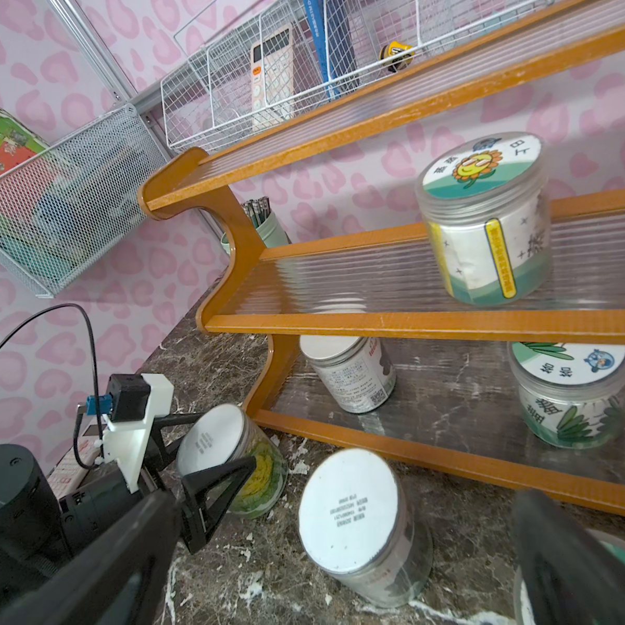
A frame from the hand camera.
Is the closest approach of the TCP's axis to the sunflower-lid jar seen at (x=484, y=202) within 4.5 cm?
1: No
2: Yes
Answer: 1: No
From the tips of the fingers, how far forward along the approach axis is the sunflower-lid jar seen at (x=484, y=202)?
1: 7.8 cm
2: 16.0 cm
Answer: 2: 16.0 cm
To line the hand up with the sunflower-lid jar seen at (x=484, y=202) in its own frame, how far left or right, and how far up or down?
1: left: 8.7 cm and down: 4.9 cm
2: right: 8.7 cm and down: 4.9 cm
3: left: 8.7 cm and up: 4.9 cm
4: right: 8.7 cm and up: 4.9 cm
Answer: 4: right: 8.7 cm and up: 4.9 cm
